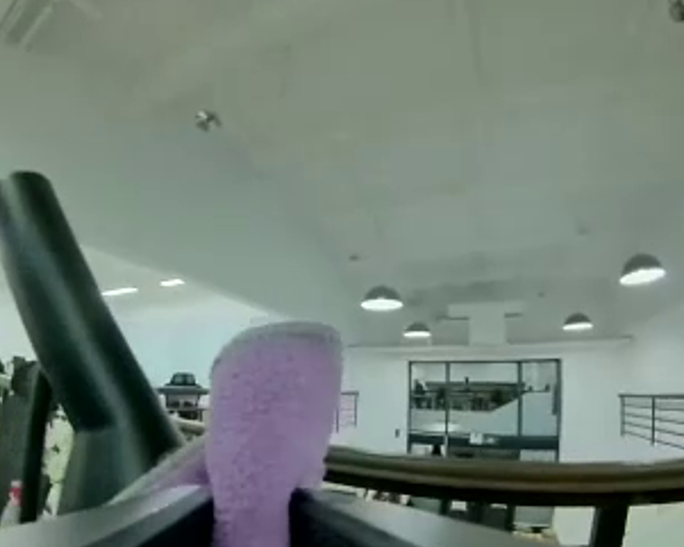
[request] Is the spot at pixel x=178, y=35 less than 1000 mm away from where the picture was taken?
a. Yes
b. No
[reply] b. No
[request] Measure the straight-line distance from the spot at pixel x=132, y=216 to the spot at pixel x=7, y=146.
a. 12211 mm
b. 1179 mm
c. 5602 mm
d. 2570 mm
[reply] b. 1179 mm
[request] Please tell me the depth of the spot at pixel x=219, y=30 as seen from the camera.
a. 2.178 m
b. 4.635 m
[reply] a. 2.178 m
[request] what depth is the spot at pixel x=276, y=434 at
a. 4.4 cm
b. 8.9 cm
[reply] b. 8.9 cm
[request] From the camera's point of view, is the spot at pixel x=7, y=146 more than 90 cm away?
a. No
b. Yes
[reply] b. Yes
